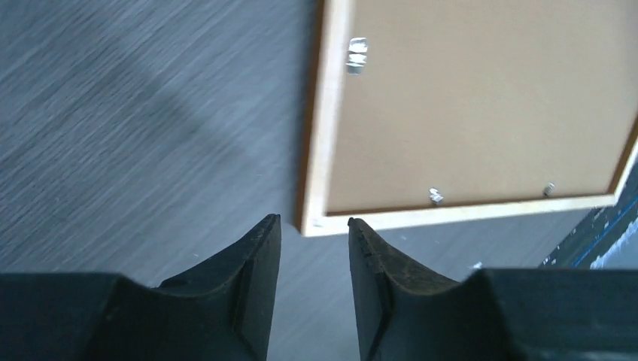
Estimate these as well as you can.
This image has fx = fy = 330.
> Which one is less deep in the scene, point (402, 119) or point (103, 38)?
Point (103, 38) is closest.
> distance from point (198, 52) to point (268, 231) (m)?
I'd say 0.123 m.
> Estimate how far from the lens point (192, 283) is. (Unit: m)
That's 0.070 m.
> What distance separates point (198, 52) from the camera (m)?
The depth is 0.183 m.
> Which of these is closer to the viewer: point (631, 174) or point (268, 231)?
Going with point (268, 231).
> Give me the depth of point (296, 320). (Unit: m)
It's roughly 0.281 m from the lens.
